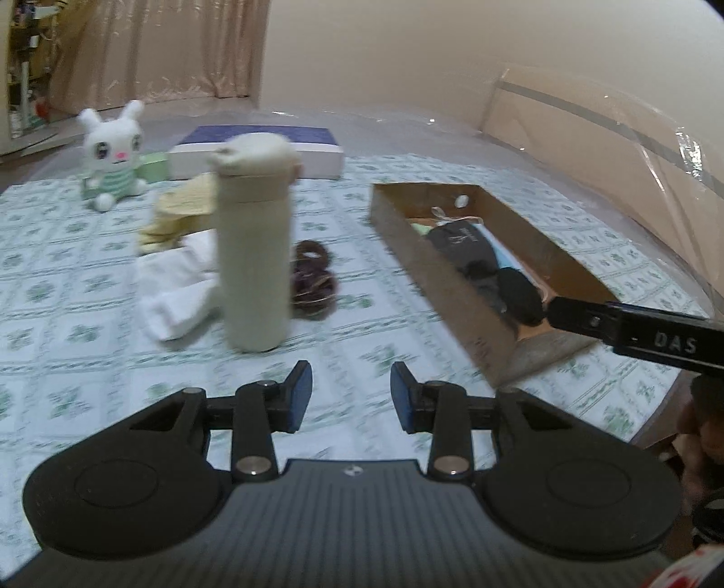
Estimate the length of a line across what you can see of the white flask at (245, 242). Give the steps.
Actual size ≈ 5.6 cm
Edge pixels: (217, 244), (290, 241)
Size in pixels = sqrt((290 - 217)^2 + (244 - 241)^2) = 73 px
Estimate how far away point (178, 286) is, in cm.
29.9
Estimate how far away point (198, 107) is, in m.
1.364
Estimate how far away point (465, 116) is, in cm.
159.3
